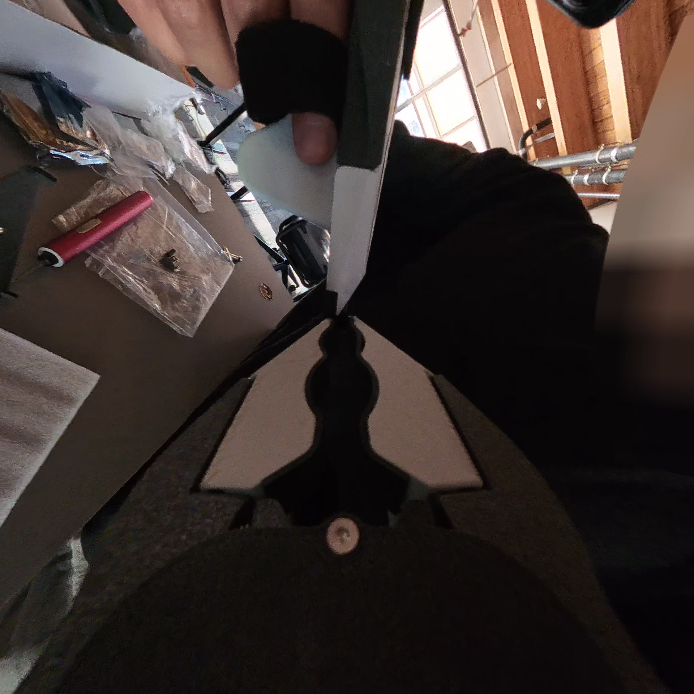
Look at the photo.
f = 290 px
(1) Which is closer: the spot at 578,221, the spot at 3,205? Answer in a sentence.
Solution: In this photo, of the spot at 578,221 and the spot at 3,205, the one closer to the camera is the spot at 3,205.
(2) What's the camera depth reading for the spot at 316,333, in metres? Tell me briefly.
Solution: The scene depth at the spot at 316,333 is 0.118 metres.
(3) Need depth of the brown table near 112,338 from the camera. Report lengths in metres. Answer in a sentence.
Solution: The range from the camera to the brown table near 112,338 is 0.292 metres.
(4) Is the spot at 381,0 more than 0.05 metres from where the picture was taken?
Solution: yes
(5) how far apart the brown table near 112,338 and the spot at 433,83
Report lengths in metres. Answer in a sentence.
Solution: The Euclidean distance from the brown table near 112,338 to the spot at 433,83 measures 6.587 metres.
(6) Please tell me the depth of the spot at 609,504 as seen from the camera. Report lengths in metres. Answer in a sentence.
Solution: From the viewpoint of this photo, the spot at 609,504 is 0.171 metres away.
(7) What's the range from the camera to the spot at 433,83, in metres? Answer in a sentence.
Solution: In camera coordinates, the spot at 433,83 has a depth of 4.881 metres.
